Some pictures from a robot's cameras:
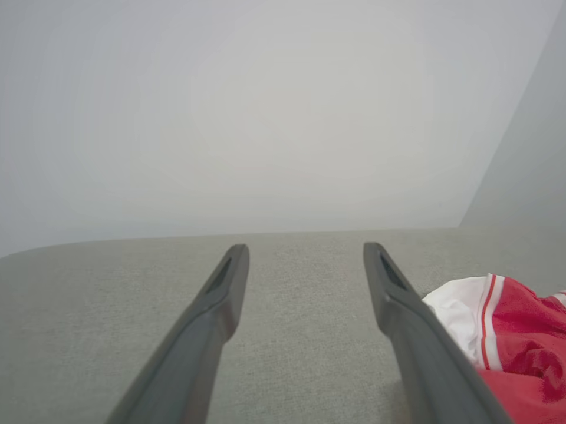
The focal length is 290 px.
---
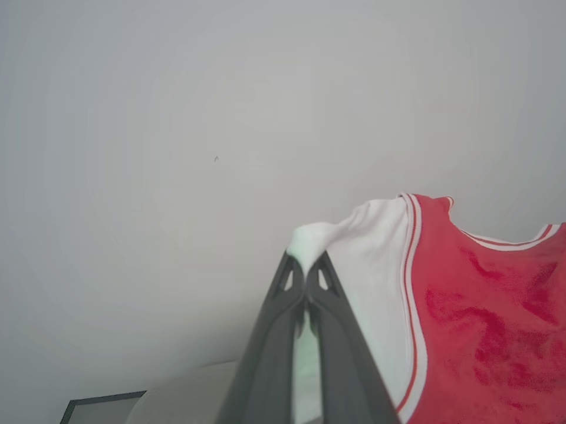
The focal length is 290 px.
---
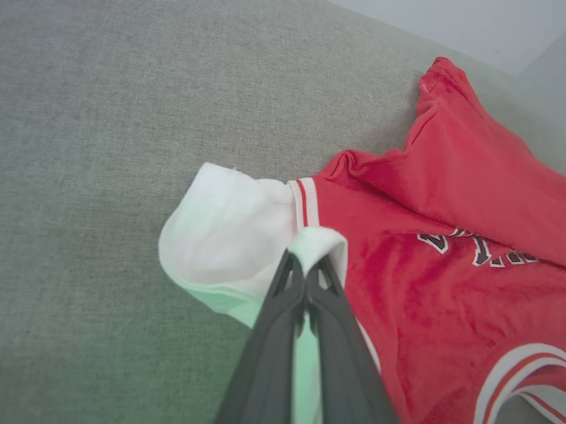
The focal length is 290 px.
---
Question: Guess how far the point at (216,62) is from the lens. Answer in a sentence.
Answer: The z-distance from the camera to the point at (216,62) is 20cm.

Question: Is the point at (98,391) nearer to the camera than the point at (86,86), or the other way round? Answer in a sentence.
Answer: Between the point at (98,391) and the point at (86,86), the nearer to the camera turns out to be the point at (98,391).

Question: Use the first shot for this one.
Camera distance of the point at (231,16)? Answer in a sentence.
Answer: The camera sees the point at (231,16) at a depth of 43cm.

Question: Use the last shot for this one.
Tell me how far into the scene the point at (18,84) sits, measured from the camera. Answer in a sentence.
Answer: Measured from the camera, the point at (18,84) is 16cm away.

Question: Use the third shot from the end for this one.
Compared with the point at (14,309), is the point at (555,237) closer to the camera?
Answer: No.

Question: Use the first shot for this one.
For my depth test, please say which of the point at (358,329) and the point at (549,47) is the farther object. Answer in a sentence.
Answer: Of the point at (358,329) and the point at (549,47), the one farther from the camera is the point at (549,47).

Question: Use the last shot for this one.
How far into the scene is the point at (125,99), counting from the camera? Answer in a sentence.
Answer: The depth at the point at (125,99) is 17cm.

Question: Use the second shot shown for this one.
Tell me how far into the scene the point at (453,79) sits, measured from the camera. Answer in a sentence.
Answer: The depth at the point at (453,79) is 38cm.

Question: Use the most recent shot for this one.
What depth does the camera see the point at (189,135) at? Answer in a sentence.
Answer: Measured from the camera, the point at (189,135) is 17cm away.

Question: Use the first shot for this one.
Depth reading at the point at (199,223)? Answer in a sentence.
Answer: The estimated depth of the point at (199,223) from the camera is 61cm.

